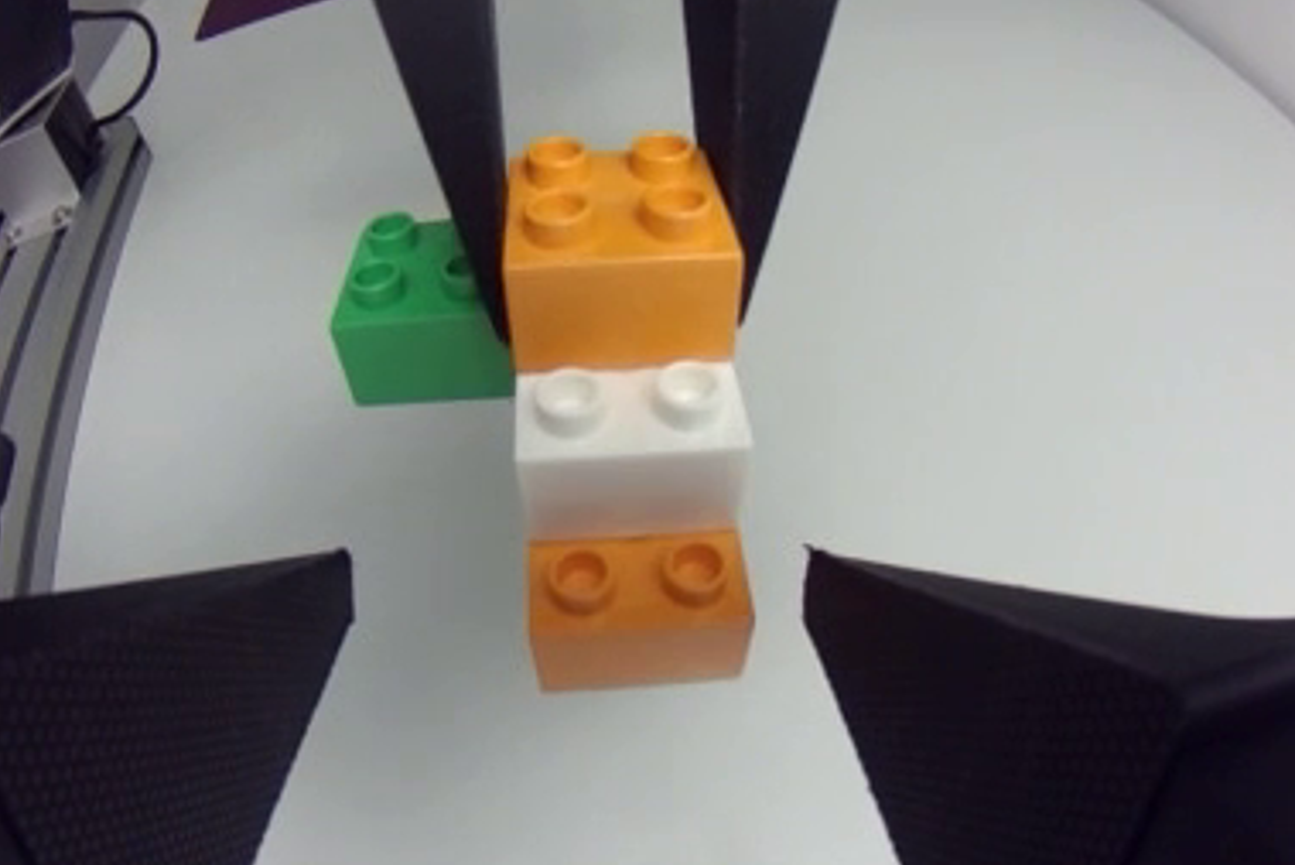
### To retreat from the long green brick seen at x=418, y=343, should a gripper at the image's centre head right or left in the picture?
Right

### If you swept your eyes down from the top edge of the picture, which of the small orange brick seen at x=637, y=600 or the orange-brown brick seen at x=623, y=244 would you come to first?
The orange-brown brick

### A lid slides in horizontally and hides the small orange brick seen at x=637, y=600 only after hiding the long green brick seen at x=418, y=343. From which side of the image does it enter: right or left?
Left

